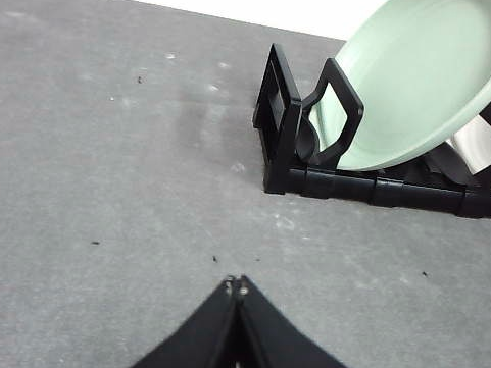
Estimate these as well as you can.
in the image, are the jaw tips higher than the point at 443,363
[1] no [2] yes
2
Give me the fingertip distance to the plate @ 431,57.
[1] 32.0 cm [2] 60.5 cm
1
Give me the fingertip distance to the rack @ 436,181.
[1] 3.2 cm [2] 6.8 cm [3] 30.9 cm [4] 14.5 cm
3
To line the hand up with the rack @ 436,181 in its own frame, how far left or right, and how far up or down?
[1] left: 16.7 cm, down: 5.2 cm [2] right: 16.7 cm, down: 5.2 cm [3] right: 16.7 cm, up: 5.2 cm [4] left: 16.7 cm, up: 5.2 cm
2
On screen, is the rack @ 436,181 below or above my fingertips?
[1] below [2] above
2
